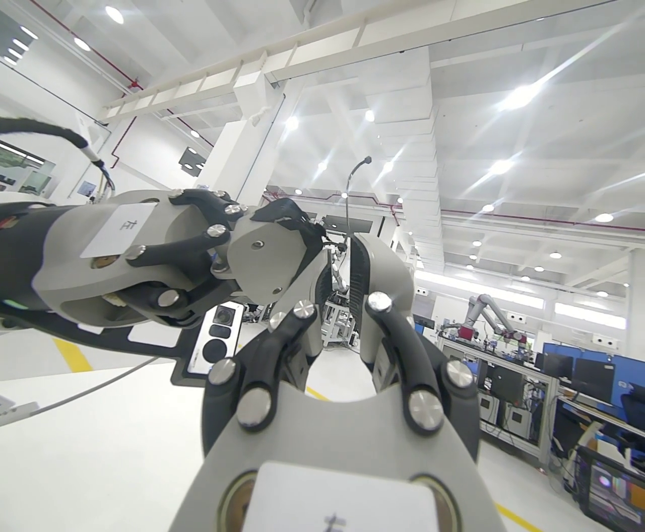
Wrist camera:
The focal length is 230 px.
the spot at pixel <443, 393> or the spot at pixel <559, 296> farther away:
The spot at pixel <559, 296>.
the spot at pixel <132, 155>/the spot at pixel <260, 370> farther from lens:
The spot at pixel <132, 155>.
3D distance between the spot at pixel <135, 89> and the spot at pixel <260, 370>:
7.28 m.
